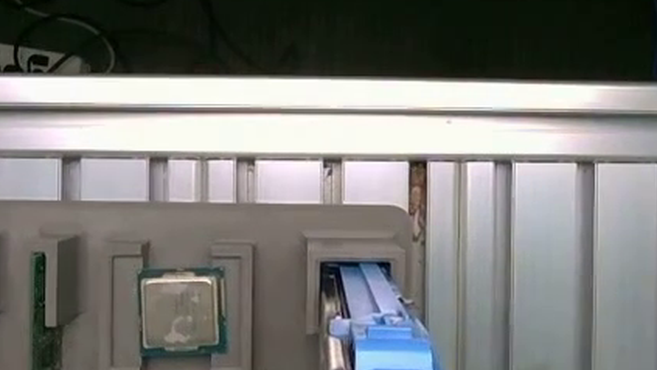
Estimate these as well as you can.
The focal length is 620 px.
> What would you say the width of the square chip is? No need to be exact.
In reality, the square chip is 4 centimeters wide.
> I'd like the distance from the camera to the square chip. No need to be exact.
The square chip lies at roughly 26 centimeters from the camera.
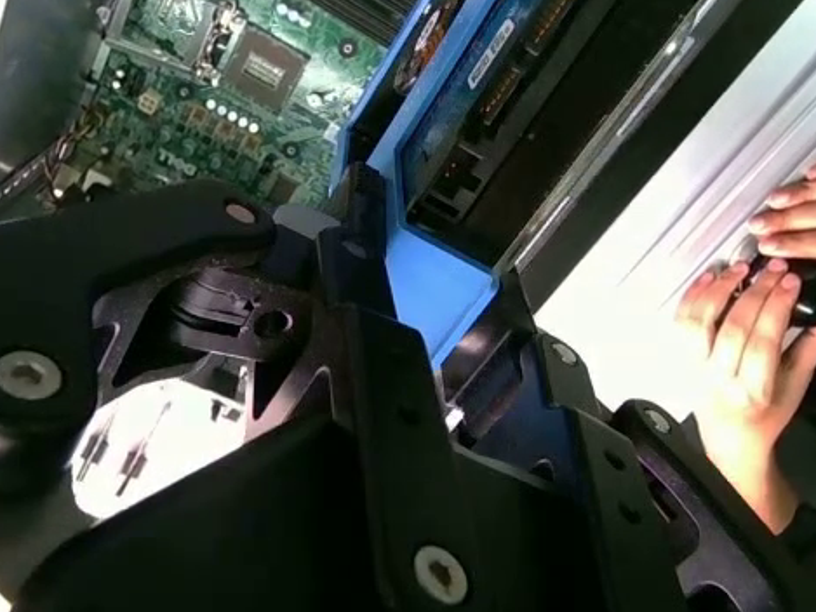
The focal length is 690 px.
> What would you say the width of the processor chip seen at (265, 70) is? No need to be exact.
In reality, the processor chip seen at (265, 70) is 4 centimeters wide.
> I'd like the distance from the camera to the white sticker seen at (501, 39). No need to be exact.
The white sticker seen at (501, 39) lies at roughly 14 centimeters from the camera.
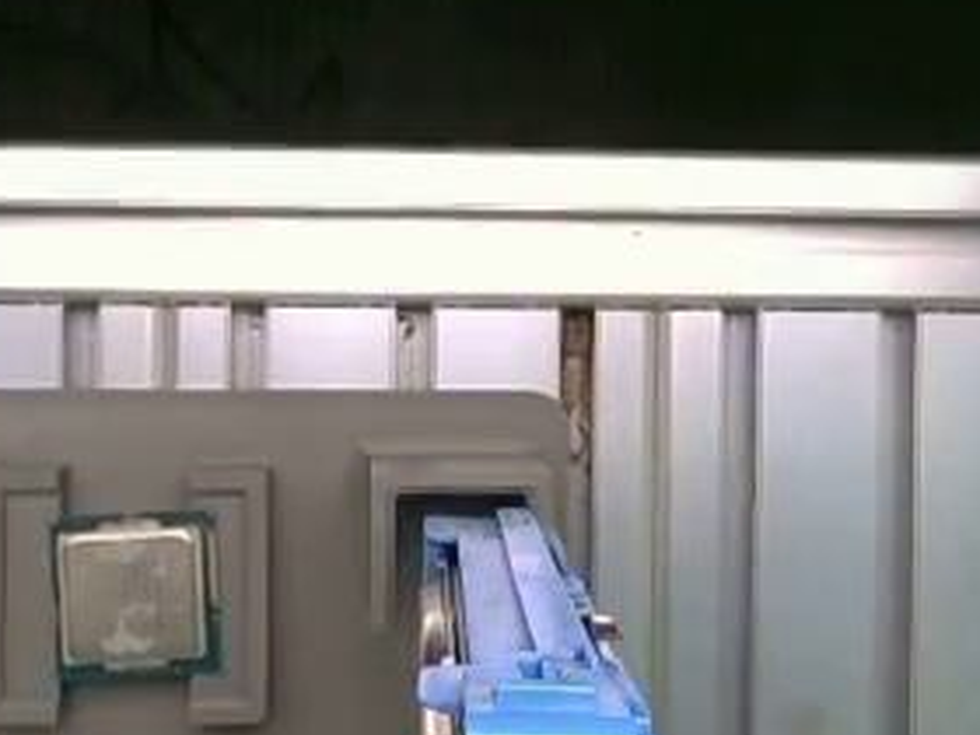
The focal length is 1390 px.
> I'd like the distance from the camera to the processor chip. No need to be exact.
The processor chip lies at roughly 31 centimeters from the camera.
